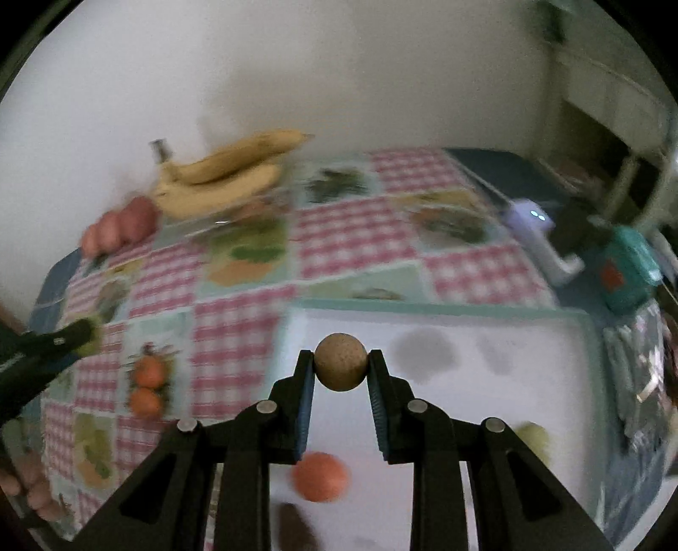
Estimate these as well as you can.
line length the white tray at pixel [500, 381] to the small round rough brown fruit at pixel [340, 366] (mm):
163
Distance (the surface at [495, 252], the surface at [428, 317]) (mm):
120
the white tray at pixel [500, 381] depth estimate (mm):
181
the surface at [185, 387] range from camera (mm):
213
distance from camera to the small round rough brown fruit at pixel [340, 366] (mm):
109
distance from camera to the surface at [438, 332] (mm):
214
